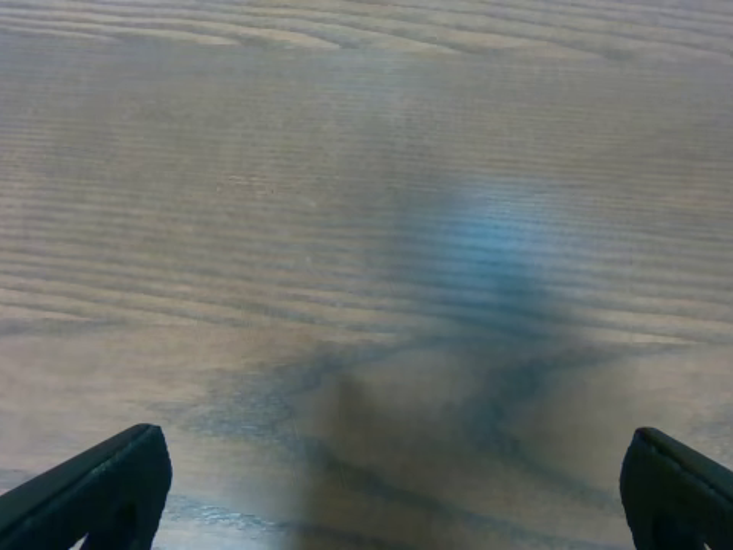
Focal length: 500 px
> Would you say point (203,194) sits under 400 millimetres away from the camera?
yes
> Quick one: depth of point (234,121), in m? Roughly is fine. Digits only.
0.27
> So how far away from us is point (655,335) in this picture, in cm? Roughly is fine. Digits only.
21
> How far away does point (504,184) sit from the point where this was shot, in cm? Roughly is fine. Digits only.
25
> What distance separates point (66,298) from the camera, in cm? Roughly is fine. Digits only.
23
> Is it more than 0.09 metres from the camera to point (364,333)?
yes
